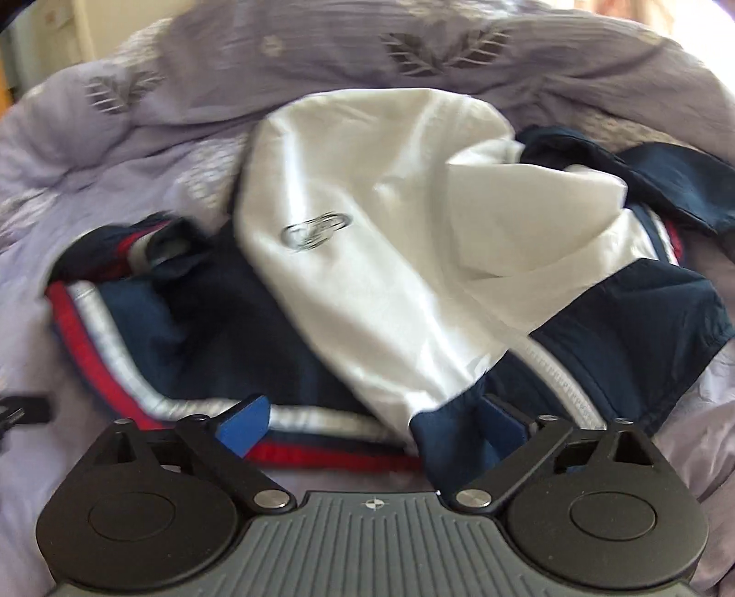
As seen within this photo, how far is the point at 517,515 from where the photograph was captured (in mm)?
48

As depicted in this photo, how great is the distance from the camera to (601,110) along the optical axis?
310mm

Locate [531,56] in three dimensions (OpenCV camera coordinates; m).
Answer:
(0.203, -0.327, 0.312)

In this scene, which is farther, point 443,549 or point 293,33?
point 293,33

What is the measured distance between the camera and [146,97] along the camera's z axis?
1.194ft

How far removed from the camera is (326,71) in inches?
15.70

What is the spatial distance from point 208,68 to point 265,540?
557 millimetres

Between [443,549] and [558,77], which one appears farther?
[558,77]

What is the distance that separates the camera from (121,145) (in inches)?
15.45

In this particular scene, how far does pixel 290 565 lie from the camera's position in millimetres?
39

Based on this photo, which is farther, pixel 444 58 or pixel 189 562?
pixel 444 58

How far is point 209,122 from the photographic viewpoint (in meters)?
0.422

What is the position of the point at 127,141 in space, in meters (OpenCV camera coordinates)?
(-0.399, -0.274, 0.395)

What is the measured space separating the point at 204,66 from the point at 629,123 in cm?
58.7

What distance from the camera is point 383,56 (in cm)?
37.7

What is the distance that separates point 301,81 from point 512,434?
1.665ft

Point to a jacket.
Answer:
[368,257]

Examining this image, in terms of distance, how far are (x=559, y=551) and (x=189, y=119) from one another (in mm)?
586
